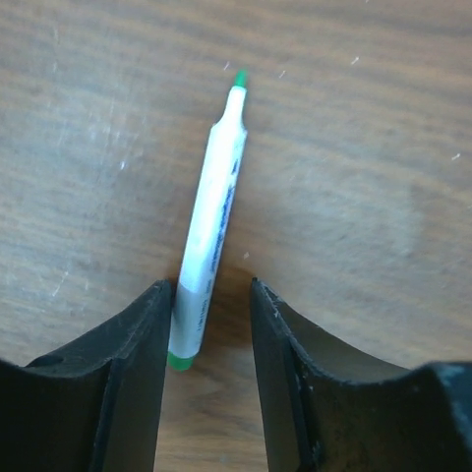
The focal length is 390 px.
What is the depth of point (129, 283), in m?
0.152
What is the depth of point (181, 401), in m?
0.161
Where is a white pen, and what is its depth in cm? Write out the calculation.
Position in the image: (227, 137)
Opposite edges: (177, 369), (242, 69)
Apparent size = sqrt((242 - 177)^2 + (369 - 69)^2) = 307 px
True size ≈ 11.8 cm
Distance from the camera = focal length * true size / apparent size = 390 * 11.8 / 307 = 15.0 cm
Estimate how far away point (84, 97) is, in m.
0.140
